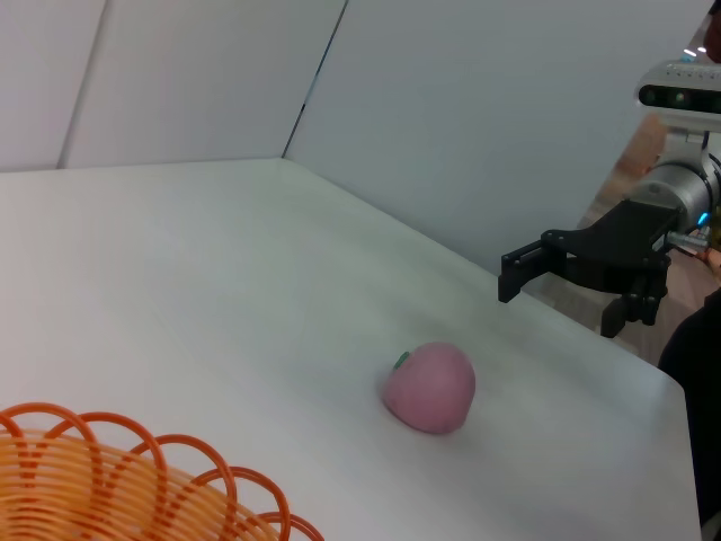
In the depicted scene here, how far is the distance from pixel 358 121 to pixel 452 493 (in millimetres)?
556

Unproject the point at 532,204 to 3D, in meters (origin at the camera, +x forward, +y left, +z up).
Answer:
(0.805, -0.210, 0.081)

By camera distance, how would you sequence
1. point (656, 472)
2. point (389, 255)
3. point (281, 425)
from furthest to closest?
point (389, 255)
point (656, 472)
point (281, 425)

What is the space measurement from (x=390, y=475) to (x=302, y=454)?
0.176 ft

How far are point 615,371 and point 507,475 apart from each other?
320 mm

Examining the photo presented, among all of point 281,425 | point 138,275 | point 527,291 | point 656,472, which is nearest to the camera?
point 281,425

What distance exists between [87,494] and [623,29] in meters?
0.690

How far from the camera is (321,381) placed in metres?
0.444

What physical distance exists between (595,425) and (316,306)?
0.821ft

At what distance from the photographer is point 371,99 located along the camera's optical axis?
84.1cm

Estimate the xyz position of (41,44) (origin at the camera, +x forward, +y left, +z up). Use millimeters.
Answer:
(484, 218, 160)

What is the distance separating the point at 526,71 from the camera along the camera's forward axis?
773 millimetres

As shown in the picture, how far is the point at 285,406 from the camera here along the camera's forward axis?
403 millimetres

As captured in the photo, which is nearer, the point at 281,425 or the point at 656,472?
the point at 281,425

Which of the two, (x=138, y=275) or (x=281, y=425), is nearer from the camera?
(x=281, y=425)

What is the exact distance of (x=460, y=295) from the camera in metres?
0.707

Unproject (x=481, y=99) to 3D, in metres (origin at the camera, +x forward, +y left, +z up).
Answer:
(0.796, -0.149, 0.201)

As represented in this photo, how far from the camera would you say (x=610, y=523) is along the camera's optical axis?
442 millimetres

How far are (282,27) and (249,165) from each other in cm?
15.8

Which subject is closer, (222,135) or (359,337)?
(359,337)

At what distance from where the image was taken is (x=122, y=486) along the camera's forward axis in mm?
287

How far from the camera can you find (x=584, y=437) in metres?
0.538

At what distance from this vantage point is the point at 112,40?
1.763ft
